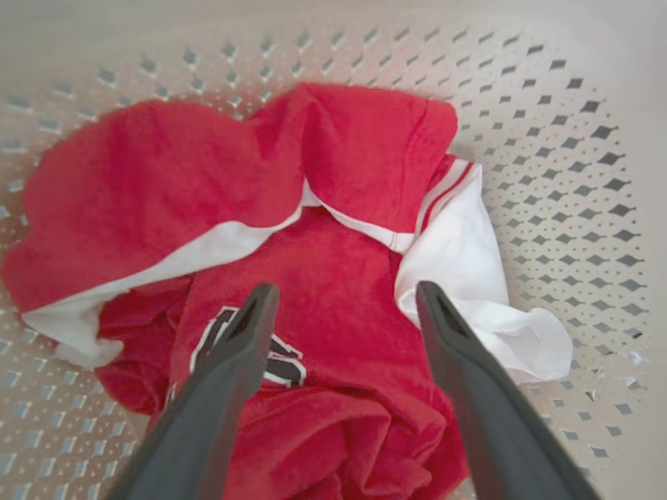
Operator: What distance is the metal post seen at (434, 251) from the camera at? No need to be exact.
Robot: no metal post in view
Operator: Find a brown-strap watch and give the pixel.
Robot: no brown-strap watch visible
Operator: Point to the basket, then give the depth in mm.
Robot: (589, 139), 148 millimeters
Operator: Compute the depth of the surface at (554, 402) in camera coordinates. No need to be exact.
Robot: 184 millimeters
